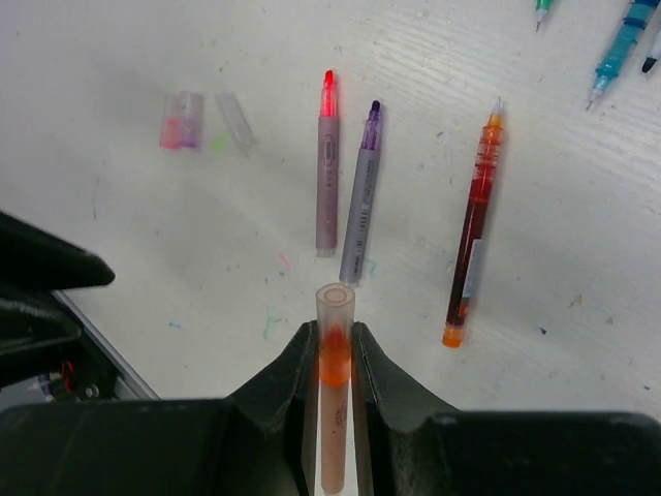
From the lens, point (287, 88) is about twenty-five centimetres away.
From the lens, point (545, 22) is about seventeen centimetres away.
From the lens, point (391, 308) is about twenty-three centimetres away.
From the lens, point (562, 250) is about eighteen centimetres away.
